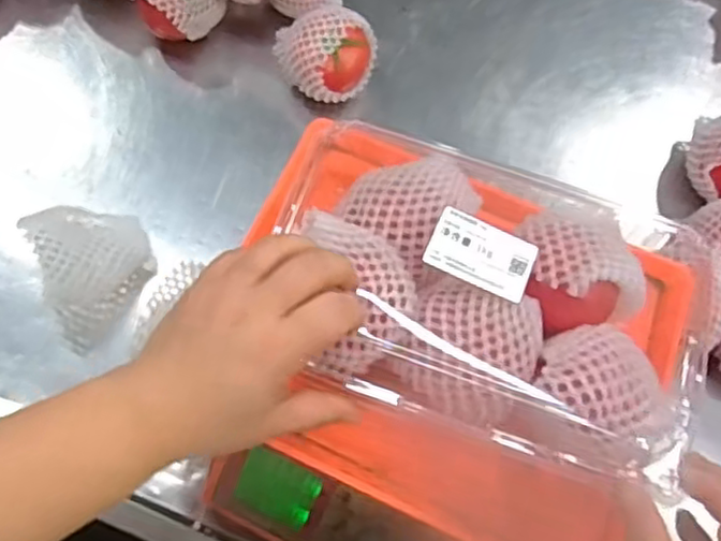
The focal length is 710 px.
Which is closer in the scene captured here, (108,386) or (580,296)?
(108,386)

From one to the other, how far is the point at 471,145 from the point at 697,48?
0.29 m

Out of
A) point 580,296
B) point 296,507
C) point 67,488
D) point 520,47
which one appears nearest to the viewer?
point 67,488

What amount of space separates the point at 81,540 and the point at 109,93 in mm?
410

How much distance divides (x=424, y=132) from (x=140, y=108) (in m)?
0.28

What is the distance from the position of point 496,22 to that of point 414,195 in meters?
0.39

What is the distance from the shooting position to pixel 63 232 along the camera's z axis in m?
0.57

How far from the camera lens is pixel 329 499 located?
1.637ft

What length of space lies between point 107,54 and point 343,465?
491mm

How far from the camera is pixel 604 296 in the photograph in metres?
0.46

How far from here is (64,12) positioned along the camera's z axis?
71.8 cm

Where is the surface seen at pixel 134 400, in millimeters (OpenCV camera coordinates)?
(-110, 62, 341)

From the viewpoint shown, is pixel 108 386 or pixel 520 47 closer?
pixel 108 386

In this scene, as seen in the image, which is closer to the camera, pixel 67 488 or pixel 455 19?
pixel 67 488

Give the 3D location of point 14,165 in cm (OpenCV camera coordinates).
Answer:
(-32.8, -9.9, 63.9)

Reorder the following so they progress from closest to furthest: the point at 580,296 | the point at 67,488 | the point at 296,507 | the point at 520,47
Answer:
the point at 67,488
the point at 580,296
the point at 296,507
the point at 520,47

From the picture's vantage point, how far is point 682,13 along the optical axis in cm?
79.5

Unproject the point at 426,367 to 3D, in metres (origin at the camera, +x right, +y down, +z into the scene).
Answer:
(0.037, 0.055, 0.422)

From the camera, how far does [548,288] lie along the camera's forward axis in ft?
1.45

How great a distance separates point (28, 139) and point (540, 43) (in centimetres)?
53.4

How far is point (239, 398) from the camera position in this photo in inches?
13.85

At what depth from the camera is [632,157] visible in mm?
712

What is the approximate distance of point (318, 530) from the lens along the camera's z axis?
508 mm
